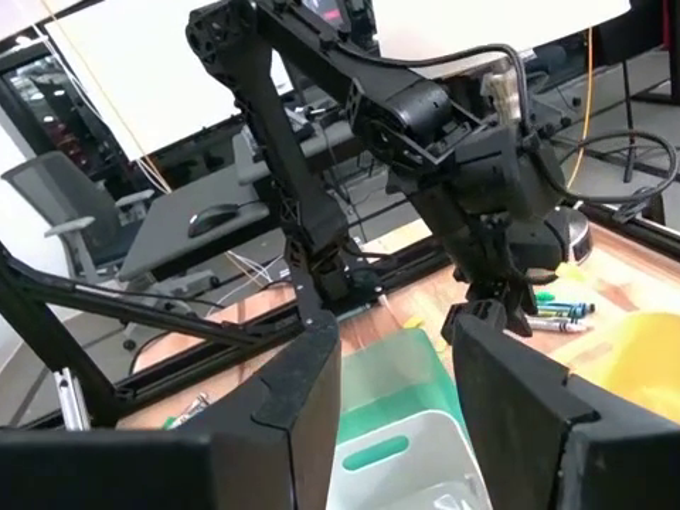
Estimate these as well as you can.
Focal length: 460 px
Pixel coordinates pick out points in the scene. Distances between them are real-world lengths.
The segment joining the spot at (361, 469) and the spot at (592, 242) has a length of 41.1 cm.
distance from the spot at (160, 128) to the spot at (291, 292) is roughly 258.0 cm
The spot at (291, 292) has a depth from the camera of 77.0 cm.
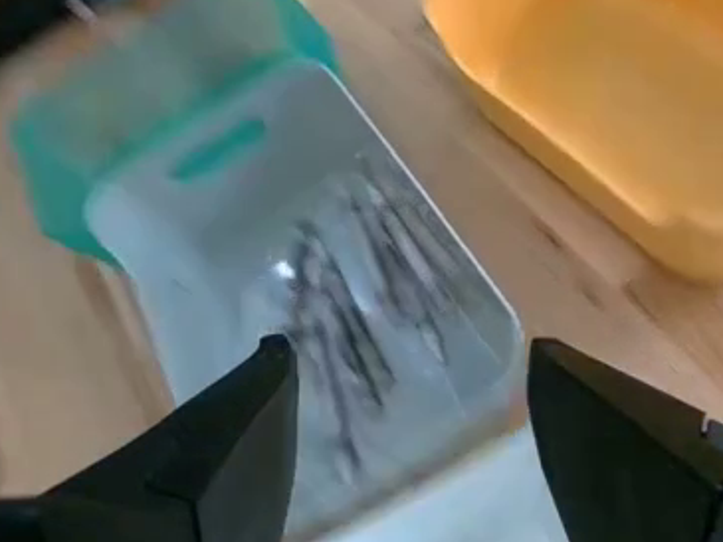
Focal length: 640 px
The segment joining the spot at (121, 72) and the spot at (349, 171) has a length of 17.4 cm.
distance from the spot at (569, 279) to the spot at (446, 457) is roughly 13.5 cm
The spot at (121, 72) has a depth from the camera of 41.2 cm.
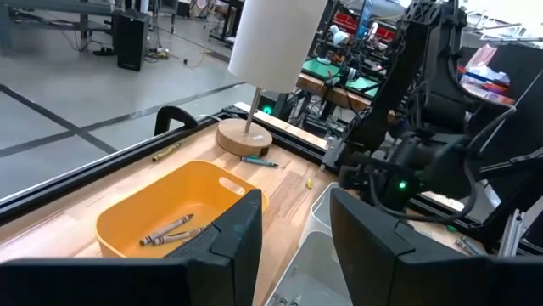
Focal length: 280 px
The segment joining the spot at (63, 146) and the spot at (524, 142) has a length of 430.6 cm.
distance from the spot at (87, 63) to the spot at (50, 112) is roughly 128.0 cm
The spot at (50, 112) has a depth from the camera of 201.3 cm.
